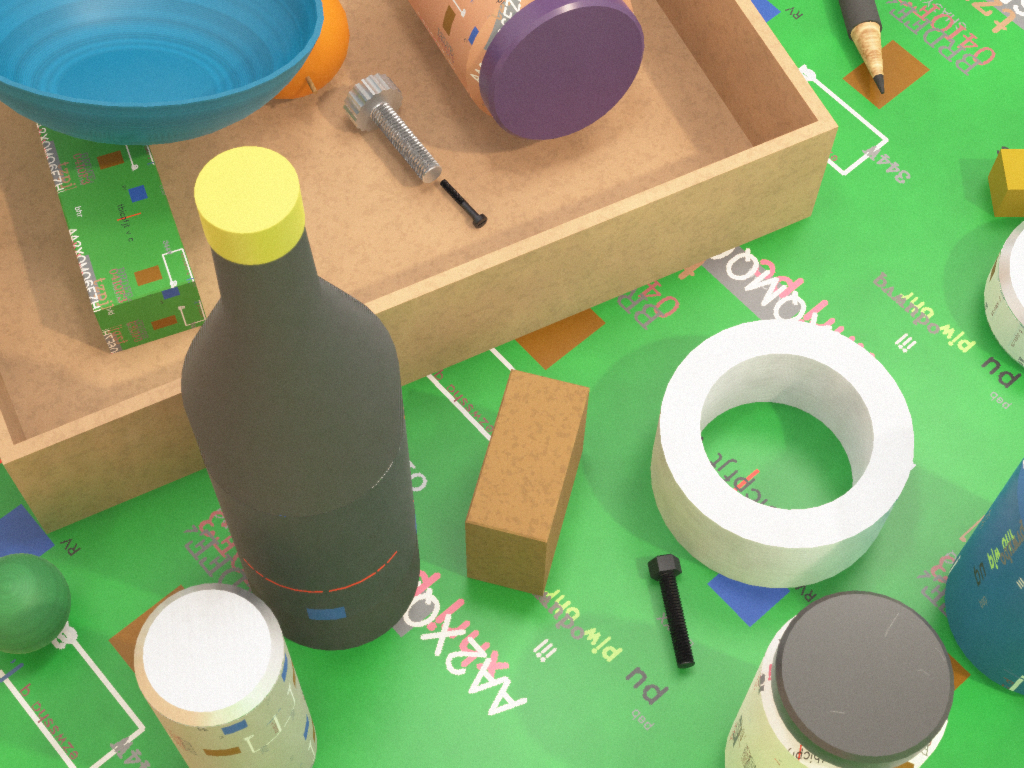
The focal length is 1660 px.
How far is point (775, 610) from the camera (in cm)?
73.6
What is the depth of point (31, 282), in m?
0.806
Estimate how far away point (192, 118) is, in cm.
70.4
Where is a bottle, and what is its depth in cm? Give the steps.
Pixel: (299, 417)
Opposite edges: (194, 434), (397, 360)
Size in pixels = √((397 - 194)² + (434 - 360)²) = 216 px
Physical size ≈ 7.4 cm
Depth = focal length · physical size / size in pixels = 1660 · 7.4 / 216 = 56.9 cm
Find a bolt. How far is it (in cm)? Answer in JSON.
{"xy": [465, 205], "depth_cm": 82.3}
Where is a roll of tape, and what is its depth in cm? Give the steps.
Pixel: (812, 387)
Opposite edges: (717, 572), (837, 333)
Size in pixels = √((837 - 717)² + (572 - 333)²) = 267 px
Physical size ≈ 12.0 cm
Depth = focal length · physical size / size in pixels = 1660 · 12.0 / 267 = 74.6 cm
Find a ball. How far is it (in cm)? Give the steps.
Pixel: (31, 603)
Opposite edges: (35, 555), (35, 650)
Size in pixels = 650 - 555 = 95 px
Physical size ≈ 4.0 cm
Depth = focal length · physical size / size in pixels = 1660 · 4.0 / 95 = 69.9 cm
